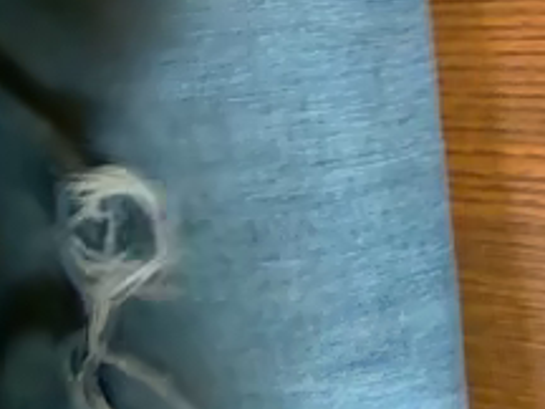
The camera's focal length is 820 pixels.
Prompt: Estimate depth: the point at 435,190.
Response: ~188 mm.

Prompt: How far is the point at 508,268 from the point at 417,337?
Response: ~27 mm.

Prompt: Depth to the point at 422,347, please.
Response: ~194 mm.

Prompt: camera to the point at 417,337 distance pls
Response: ~193 mm.

